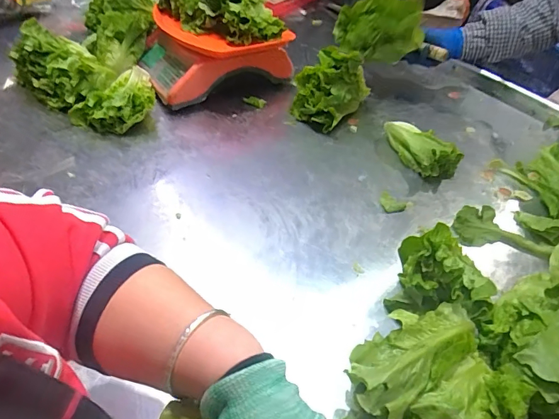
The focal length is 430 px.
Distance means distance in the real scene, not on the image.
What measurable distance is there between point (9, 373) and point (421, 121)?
92.6cm

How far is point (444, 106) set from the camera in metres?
1.028

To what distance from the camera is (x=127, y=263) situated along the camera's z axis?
31.5cm

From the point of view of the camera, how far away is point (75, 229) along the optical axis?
12.31 inches

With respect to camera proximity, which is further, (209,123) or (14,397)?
(209,123)

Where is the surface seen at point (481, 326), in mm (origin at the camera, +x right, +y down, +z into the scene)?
(224, 130, 474)

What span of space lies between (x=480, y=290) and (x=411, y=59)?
2.360 ft

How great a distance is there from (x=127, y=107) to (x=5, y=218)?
1.910 feet

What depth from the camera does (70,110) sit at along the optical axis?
2.768 ft

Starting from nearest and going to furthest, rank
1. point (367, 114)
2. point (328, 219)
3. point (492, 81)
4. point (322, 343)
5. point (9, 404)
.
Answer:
1. point (9, 404)
2. point (322, 343)
3. point (328, 219)
4. point (367, 114)
5. point (492, 81)

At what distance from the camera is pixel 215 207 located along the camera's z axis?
2.246 ft

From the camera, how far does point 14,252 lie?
10.23 inches

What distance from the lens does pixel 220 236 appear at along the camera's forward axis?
25.28 inches

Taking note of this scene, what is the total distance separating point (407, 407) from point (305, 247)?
0.859 ft

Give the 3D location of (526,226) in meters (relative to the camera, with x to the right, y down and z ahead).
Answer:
(0.390, 0.026, 0.675)

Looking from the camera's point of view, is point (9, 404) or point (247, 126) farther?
point (247, 126)

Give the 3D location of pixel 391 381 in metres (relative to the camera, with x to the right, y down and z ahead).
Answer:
(0.105, 0.161, 0.403)

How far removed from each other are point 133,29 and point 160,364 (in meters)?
0.868

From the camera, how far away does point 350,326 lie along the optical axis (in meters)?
0.554

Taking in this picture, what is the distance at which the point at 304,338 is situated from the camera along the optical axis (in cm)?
57.0

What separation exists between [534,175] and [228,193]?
0.551m

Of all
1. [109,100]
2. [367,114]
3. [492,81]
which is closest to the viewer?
[109,100]

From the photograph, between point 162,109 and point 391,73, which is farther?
point 391,73
